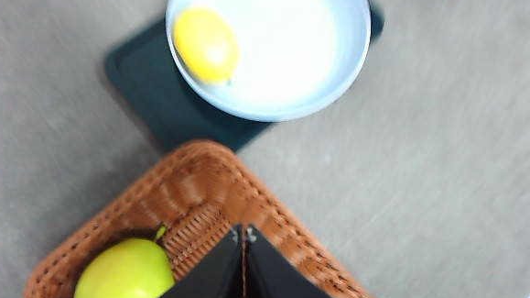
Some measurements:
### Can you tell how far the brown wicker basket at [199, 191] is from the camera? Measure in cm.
37.9cm

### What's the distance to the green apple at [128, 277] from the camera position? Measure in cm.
29.7cm

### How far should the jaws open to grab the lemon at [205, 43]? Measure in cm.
5.4cm

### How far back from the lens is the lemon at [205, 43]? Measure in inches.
15.2in

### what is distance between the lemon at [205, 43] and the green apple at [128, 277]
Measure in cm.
21.6cm

